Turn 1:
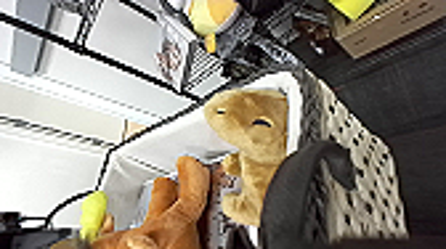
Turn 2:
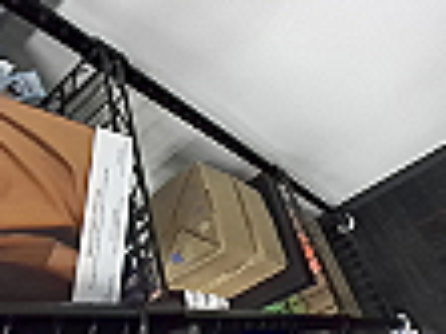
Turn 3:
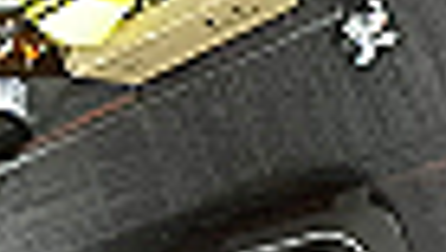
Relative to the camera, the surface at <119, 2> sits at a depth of 23.6 in.
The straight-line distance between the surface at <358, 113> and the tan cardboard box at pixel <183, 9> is 15.2 in.
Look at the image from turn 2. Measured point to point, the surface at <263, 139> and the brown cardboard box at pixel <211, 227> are 13.2 in apart.
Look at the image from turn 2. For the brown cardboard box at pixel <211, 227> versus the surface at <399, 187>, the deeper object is the surface at <399, 187>.
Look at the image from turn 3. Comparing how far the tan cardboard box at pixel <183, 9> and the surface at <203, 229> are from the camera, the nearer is the tan cardboard box at pixel <183, 9>.
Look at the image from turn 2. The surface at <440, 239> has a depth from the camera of 39.8 in.
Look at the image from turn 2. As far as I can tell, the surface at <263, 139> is 32.7 in from the camera.
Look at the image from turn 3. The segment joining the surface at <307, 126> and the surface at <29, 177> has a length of 23.3 in.
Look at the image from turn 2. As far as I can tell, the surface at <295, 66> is 27.3 in from the camera.
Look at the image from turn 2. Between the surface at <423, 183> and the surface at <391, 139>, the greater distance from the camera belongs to the surface at <423, 183>.
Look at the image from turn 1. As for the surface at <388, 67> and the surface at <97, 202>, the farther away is the surface at <388, 67>.
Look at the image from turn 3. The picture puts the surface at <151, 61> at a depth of 28.6 in.
